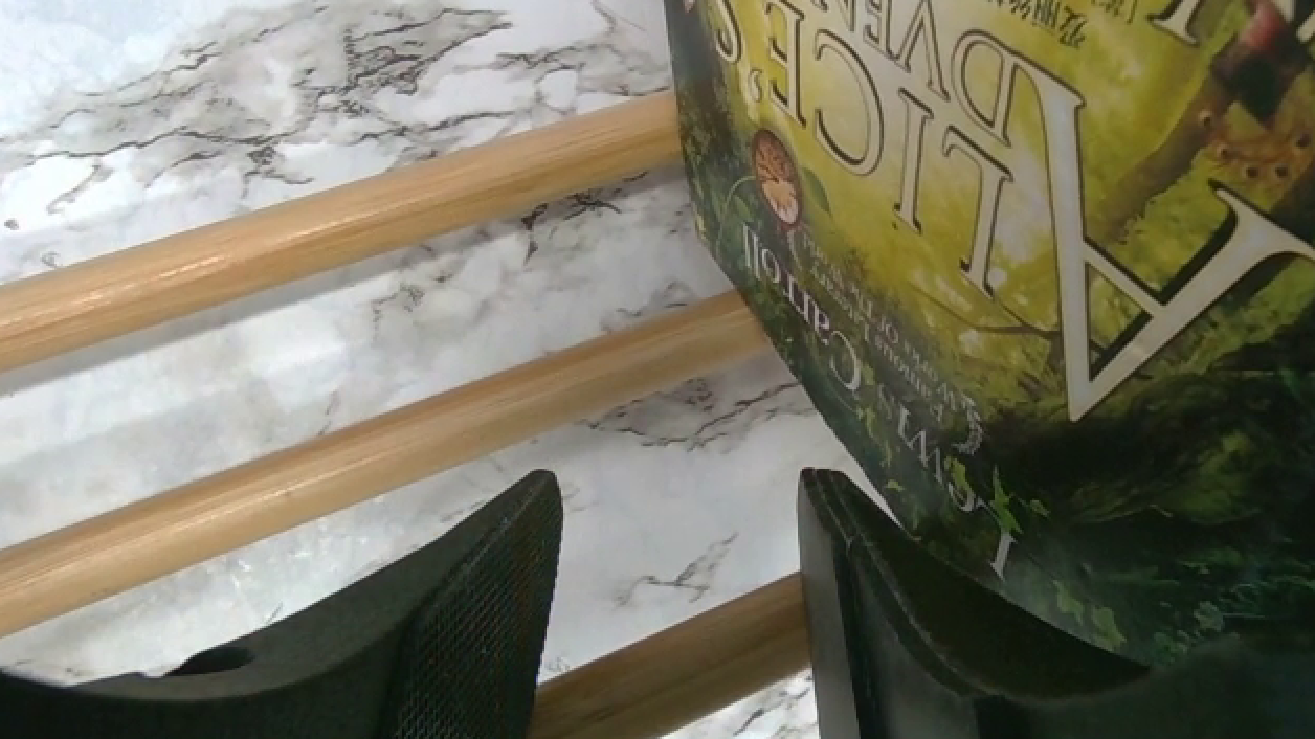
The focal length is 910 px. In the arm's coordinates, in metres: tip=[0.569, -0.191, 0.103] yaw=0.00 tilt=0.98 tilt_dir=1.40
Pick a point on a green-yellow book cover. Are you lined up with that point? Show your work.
Green-yellow book cover: pixel (1142, 149)
Spot straight below the gripper: (610, 475)
Offset right in the image: about 0.022 m
Offset up in the image: about 0.031 m
Image right, in the arm's axes = (cos(yaw), sin(yaw)) = (cos(0.00), sin(0.00)) = (1.000, 0.000)
Image up, in the arm's axes = (-sin(yaw), cos(yaw)) = (0.000, 1.000)
Move = offset right * image right + offset up * image up = 0.022 * (1.000, 0.000) + 0.031 * (0.000, 1.000) = (0.022, 0.031) m
Target = tip + move = (0.569, -0.191) + (0.022, 0.031) = (0.591, -0.160) m
Length of the move = sqrt(0.022^2 + 0.031^2) = 0.038 m
Lined up (within 0.02 m)? 0.038 >= 0.02, so no
